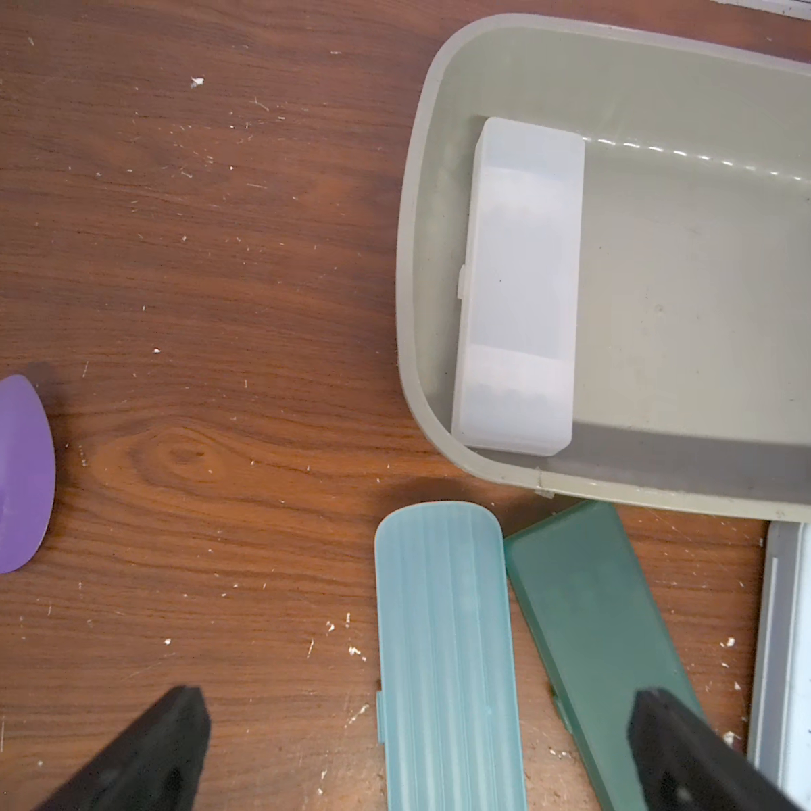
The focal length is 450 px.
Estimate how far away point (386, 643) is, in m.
0.251
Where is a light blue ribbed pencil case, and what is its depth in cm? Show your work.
Pixel: (447, 699)
Opposite edges: (380, 665), (512, 653)
Size in pixels = sqrt((512 - 380)**2 + (665 - 653)**2) = 133 px
Real size ~ 7.4 cm
Distance = focal length * real size / size in pixels = 450 * 7.4 / 133 = 25.0 cm
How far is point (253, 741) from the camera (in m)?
0.252
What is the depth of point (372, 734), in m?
0.259
